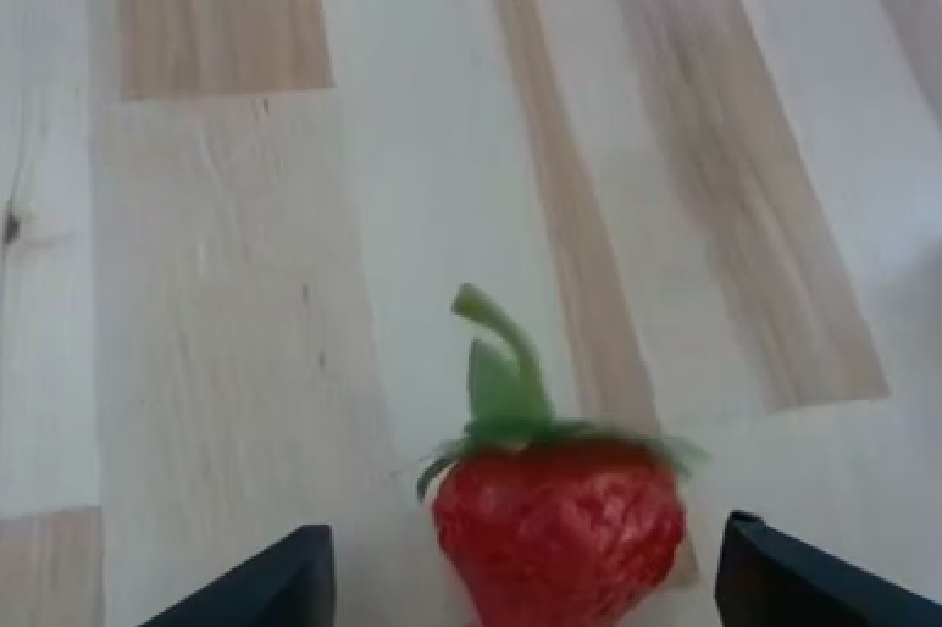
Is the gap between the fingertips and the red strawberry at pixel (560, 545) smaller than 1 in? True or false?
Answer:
True
